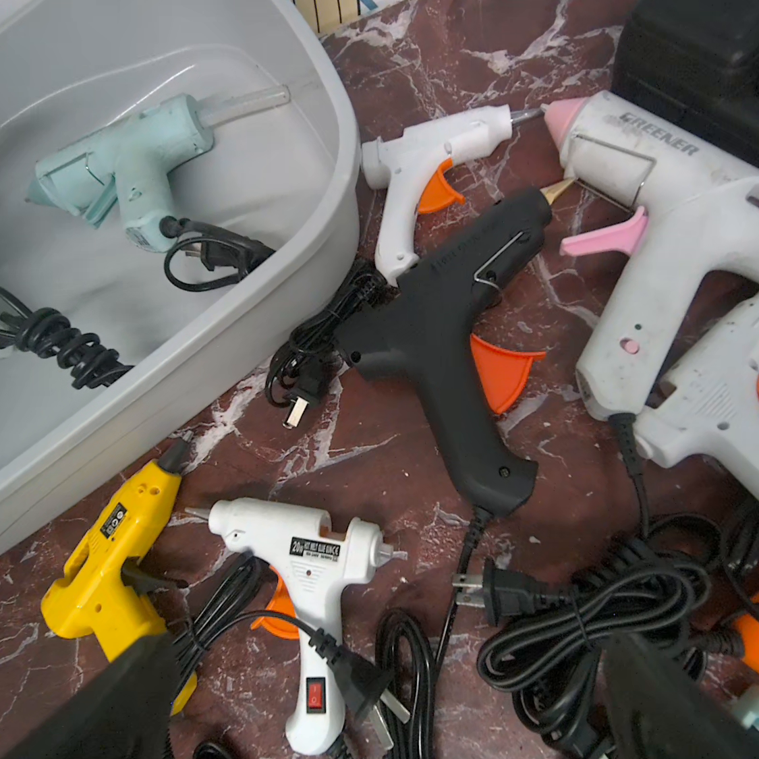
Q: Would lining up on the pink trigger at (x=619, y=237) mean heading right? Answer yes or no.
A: Yes
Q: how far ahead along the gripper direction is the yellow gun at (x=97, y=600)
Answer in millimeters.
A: Approx. 130 mm
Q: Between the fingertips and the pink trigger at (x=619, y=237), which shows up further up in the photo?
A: The pink trigger at (x=619, y=237)
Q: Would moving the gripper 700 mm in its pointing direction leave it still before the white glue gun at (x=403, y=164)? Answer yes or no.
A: No
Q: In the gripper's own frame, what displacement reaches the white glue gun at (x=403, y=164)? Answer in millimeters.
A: 9 mm right, 83 mm up, 274 mm forward
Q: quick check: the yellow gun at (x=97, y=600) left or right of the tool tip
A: Left
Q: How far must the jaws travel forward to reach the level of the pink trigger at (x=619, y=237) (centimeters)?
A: Approx. 20 cm
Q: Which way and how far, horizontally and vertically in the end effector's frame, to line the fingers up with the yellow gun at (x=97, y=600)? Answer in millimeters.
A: 175 mm left, 135 mm down
